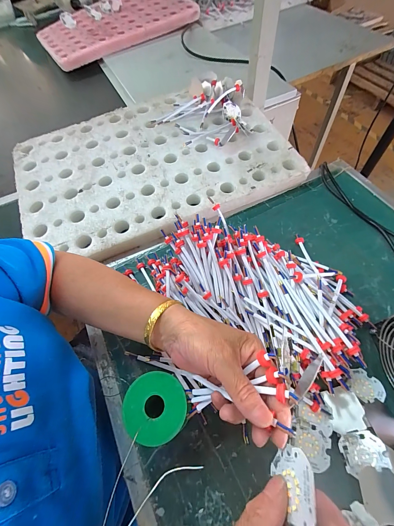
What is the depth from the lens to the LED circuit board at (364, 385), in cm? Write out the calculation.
Edges: (350, 373), (385, 398)
Real span across the view ≈ 5.6 cm
Apparent span = √((385 - 350)² + (398 - 373)²) = 43 px
Focal length ≈ 240 px
Distance = focal length × real span / apparent span = 240 × 5.6 / 43 = 31.3 cm
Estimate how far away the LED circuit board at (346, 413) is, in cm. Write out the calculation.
Edges: (337, 387), (352, 431)
Real span across the view ≈ 5.8 cm
Apparent span = √((352 - 337)² + (431 - 387)²) = 46 px
Distance = focal length × real span / apparent span = 240 × 5.8 / 46 = 30.3 cm
